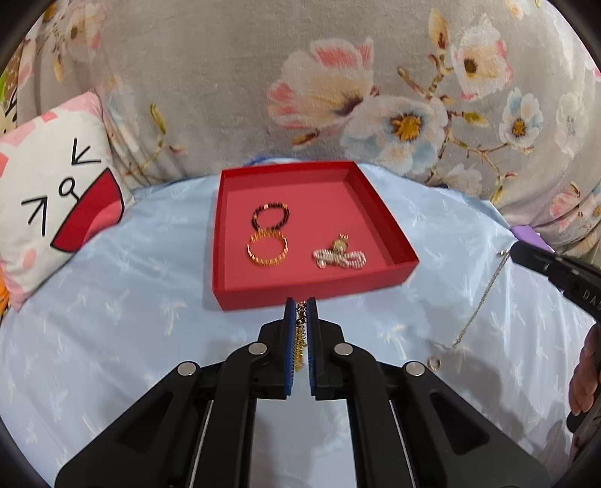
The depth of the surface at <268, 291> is 0.232 m.
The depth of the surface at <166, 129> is 0.356 m.
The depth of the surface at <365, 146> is 0.415 m.
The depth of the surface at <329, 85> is 0.315 m.
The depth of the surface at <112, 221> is 0.331 m.
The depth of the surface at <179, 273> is 0.281 m.
